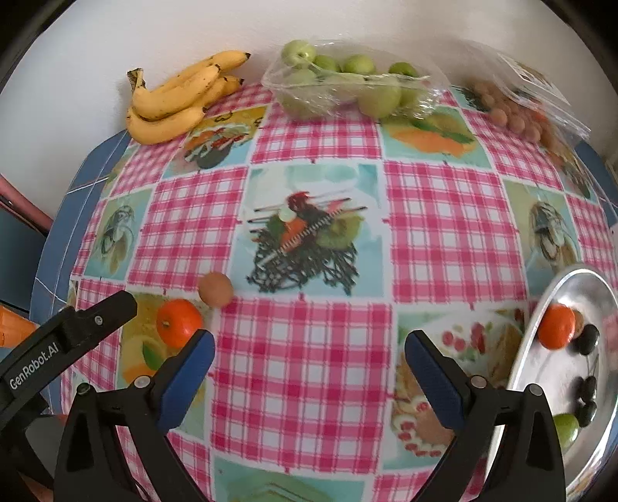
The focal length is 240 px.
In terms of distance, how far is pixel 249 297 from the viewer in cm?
16.8

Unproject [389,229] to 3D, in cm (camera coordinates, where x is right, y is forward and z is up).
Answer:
(6.1, 16.7, 2.7)

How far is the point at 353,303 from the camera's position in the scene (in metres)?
0.155

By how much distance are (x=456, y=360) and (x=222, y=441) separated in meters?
0.179

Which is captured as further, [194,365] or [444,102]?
[444,102]

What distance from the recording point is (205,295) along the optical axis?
0.153 metres

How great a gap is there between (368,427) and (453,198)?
0.613ft

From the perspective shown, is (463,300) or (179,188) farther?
(179,188)

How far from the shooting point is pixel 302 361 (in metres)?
0.147

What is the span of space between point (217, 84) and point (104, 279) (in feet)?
0.957

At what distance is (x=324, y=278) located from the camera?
16.4cm

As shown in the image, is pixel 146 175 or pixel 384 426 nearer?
pixel 384 426

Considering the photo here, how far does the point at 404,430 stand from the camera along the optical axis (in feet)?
0.392

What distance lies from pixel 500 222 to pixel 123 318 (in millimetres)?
288

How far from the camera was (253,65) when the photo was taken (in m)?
0.258

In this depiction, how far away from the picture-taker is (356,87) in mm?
164

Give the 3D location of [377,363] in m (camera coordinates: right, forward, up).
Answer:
(0.045, 0.139, -0.064)
